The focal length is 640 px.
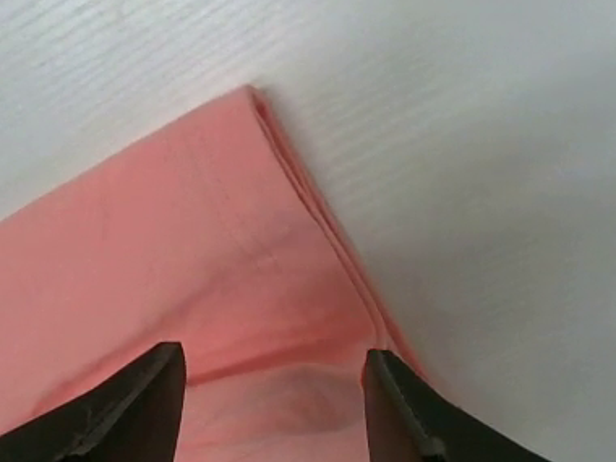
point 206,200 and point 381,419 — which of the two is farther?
point 206,200

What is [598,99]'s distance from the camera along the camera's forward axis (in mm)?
202

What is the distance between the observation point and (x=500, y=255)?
218 mm

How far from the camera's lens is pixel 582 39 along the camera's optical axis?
19.8 cm

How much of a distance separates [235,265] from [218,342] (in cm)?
3.2

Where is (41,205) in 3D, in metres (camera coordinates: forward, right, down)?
(0.225, -0.095, -0.009)

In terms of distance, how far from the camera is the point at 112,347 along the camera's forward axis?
0.785ft

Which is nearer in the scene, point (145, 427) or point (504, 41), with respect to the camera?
point (145, 427)

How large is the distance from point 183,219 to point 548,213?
0.405 feet

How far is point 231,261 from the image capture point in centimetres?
22.6

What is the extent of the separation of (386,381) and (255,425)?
0.14m

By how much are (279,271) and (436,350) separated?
0.211 feet

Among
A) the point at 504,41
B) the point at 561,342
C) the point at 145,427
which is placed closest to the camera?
the point at 145,427

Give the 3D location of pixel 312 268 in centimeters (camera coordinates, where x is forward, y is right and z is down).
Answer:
(22.4, 0.1, 1.3)

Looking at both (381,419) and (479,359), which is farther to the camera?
(479,359)

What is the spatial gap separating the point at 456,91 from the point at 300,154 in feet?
0.17

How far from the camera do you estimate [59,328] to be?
0.782 ft

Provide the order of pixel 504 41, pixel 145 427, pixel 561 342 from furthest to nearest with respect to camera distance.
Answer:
pixel 561 342, pixel 504 41, pixel 145 427

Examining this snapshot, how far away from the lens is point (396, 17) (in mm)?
200

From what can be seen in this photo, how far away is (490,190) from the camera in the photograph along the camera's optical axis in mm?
212

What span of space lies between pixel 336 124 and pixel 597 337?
0.391 ft

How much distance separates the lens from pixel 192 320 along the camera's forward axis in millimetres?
233

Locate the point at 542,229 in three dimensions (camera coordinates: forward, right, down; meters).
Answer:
(0.214, 0.078, 0.000)
